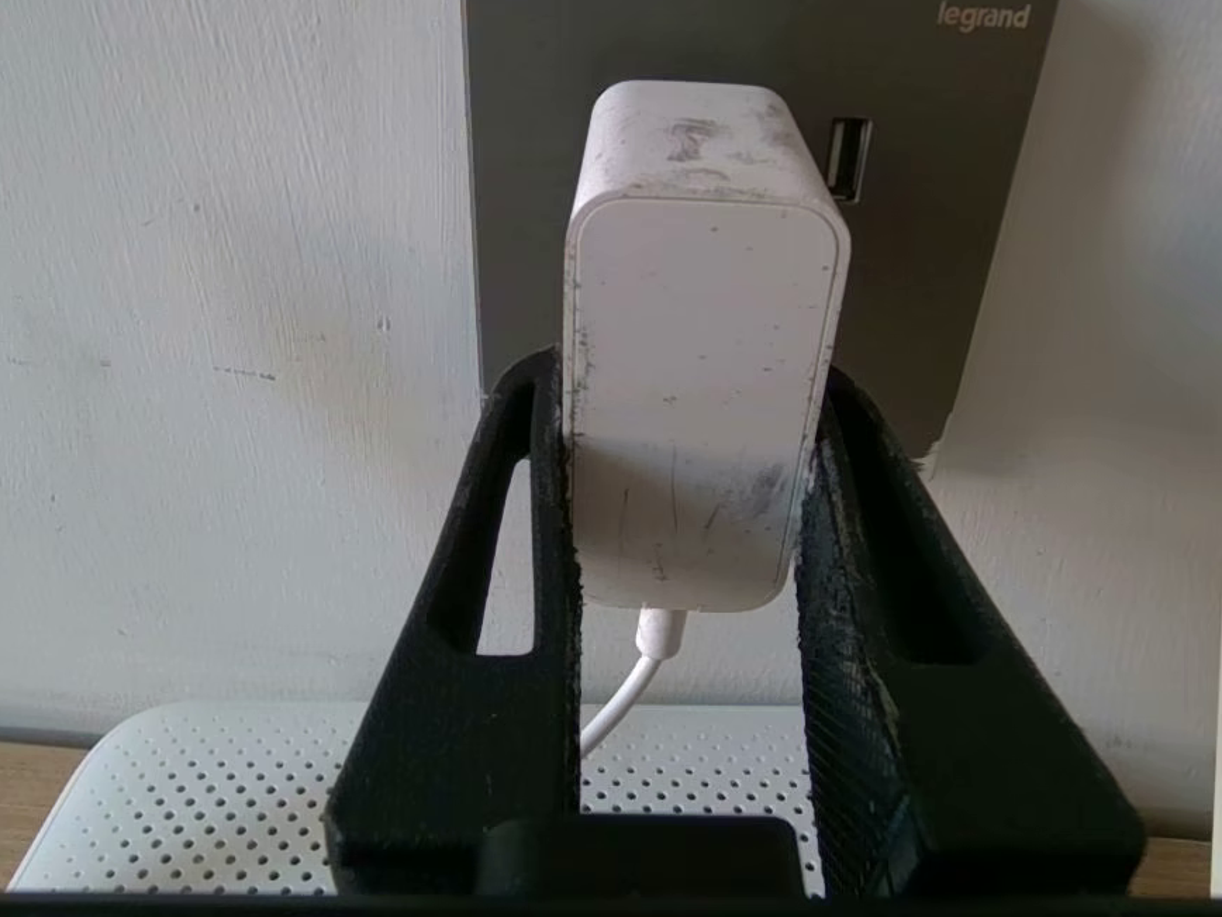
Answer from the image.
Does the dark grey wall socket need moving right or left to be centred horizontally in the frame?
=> left
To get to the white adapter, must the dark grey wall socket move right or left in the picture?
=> left
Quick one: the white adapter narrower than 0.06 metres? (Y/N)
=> Y
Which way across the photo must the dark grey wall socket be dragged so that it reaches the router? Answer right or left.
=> left
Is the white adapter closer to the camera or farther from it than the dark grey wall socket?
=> closer
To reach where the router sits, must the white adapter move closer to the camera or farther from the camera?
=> farther
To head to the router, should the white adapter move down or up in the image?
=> down
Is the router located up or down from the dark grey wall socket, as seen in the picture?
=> down
